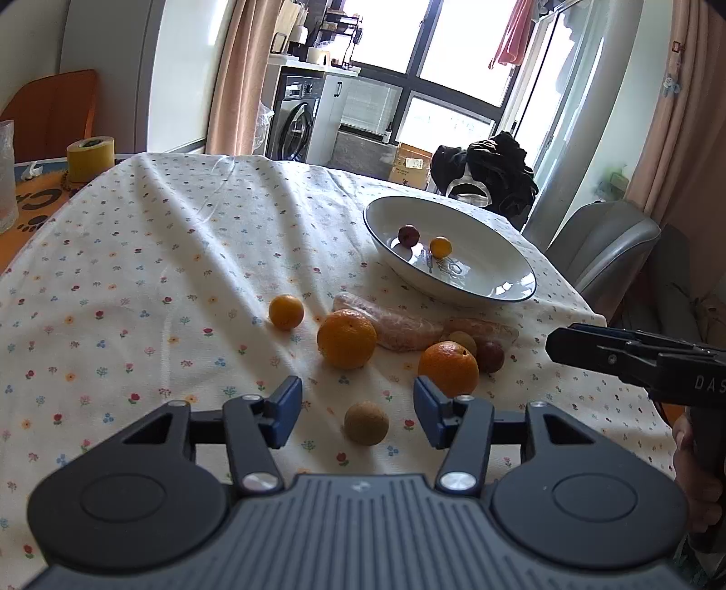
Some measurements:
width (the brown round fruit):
2.6 cm
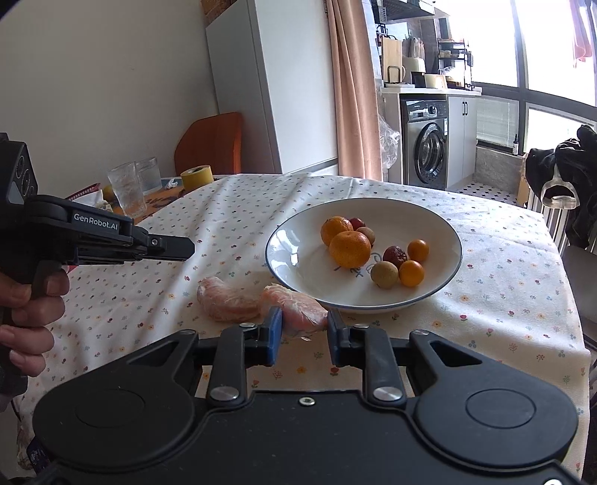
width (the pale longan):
2.8 cm
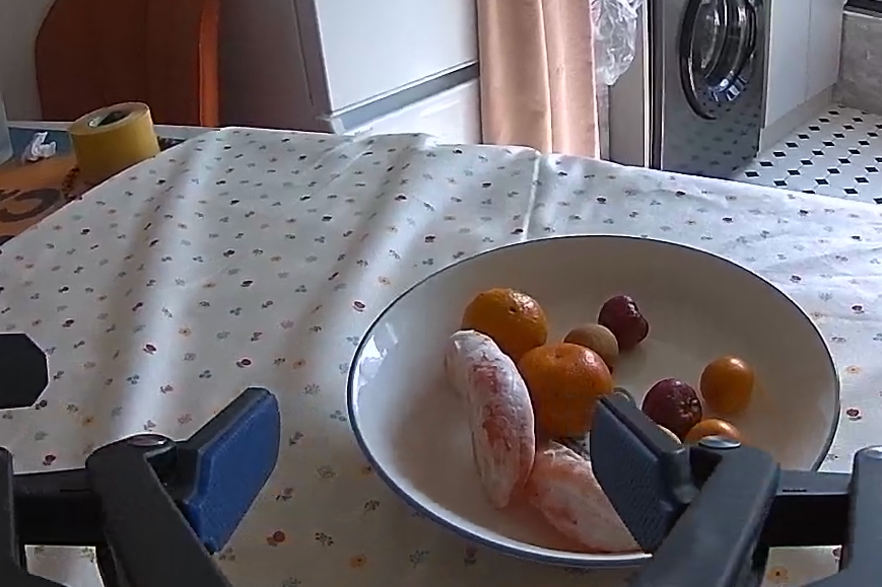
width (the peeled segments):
2.5 cm
